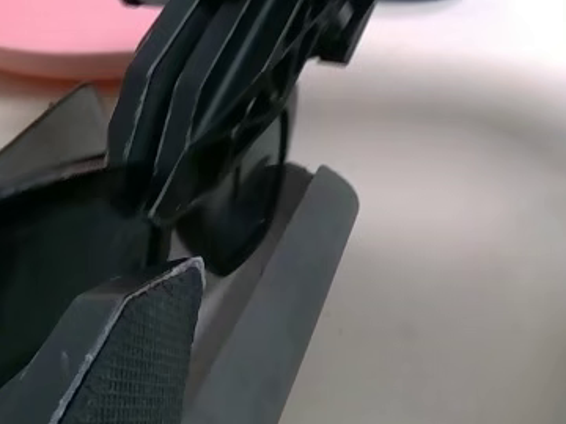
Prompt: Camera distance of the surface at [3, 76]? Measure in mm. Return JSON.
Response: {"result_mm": 330}

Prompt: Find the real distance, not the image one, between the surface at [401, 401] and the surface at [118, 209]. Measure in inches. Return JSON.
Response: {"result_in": 4.7}

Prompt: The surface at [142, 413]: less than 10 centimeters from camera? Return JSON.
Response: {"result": true}

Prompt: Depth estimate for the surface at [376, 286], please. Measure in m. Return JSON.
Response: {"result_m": 0.238}

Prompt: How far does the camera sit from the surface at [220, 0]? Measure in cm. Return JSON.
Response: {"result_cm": 15.8}

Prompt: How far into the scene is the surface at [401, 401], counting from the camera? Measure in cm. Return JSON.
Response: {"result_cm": 20.1}

